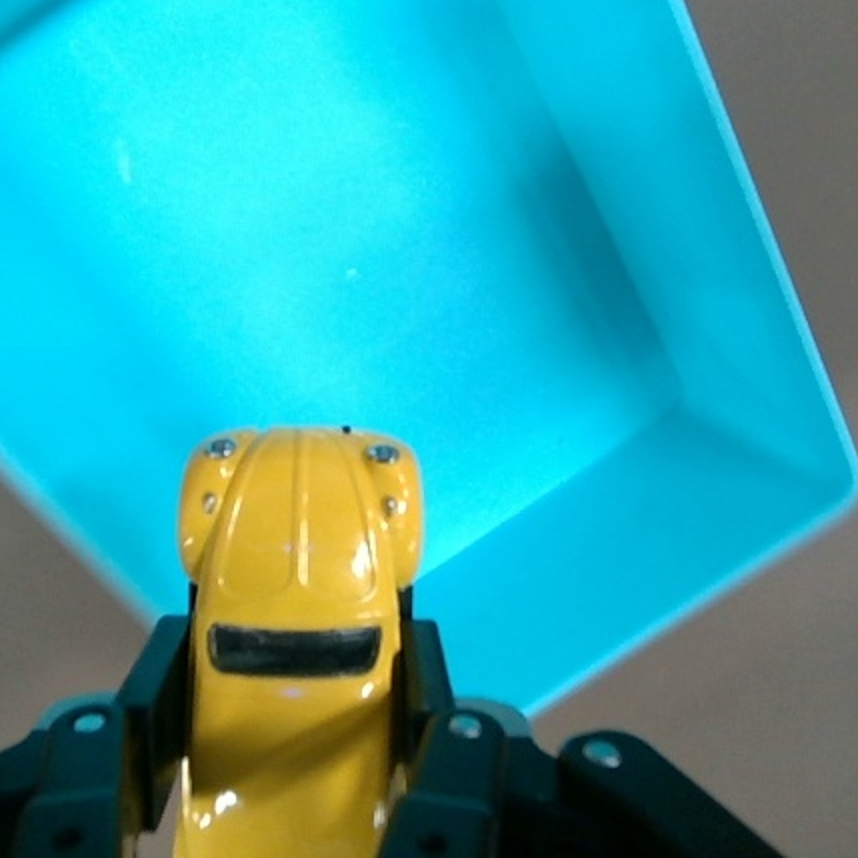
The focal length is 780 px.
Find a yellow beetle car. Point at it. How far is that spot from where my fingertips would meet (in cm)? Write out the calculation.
Where the fingertips would meet: at (302, 662), depth ≈ 16.4 cm
Yellow beetle car: at (301, 519), depth ≈ 14.0 cm
Forward = object depth - fingertip depth = 14.0 - 16.4 = -2.4 cm
Right of the fingertips ≈ 0.1 cm
Down from the fingertips ≈ -3.5 cm
Total distance = sqrt(forward^2 + right^2 + down^2) = sqrt((-2.4)^2 + 0.1^2 + (-3.5)^2) = 4.2 cm
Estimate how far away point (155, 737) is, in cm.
12.7
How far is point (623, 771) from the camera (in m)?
0.103
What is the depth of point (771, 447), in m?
0.336
